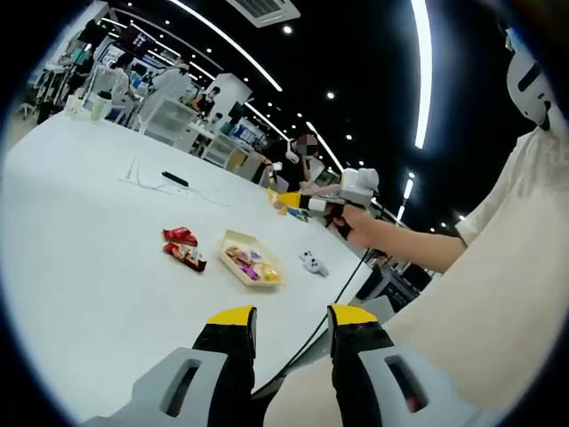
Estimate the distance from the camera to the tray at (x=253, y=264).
48.0cm.
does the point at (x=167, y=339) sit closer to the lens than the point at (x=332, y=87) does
Yes.
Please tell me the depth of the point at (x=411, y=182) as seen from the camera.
346.2cm.
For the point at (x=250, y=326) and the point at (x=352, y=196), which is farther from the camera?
The point at (x=352, y=196).
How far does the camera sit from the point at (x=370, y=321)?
8.0cm.
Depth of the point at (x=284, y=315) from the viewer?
40.0cm.
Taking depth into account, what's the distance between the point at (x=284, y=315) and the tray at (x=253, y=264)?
15.5cm.
